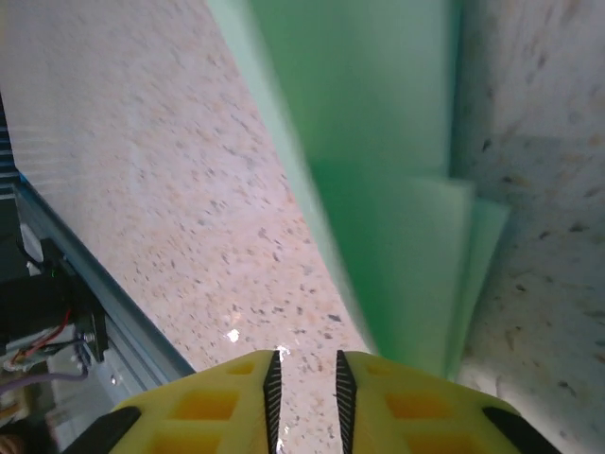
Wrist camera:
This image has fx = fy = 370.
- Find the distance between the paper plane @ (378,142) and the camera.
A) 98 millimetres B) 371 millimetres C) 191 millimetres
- A
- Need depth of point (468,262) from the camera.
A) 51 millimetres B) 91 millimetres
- B
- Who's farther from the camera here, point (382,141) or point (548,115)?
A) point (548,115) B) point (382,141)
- B
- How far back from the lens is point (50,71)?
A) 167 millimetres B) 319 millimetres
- B
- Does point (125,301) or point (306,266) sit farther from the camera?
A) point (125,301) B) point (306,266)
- A
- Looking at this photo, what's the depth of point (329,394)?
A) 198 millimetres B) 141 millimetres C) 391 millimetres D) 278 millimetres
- B
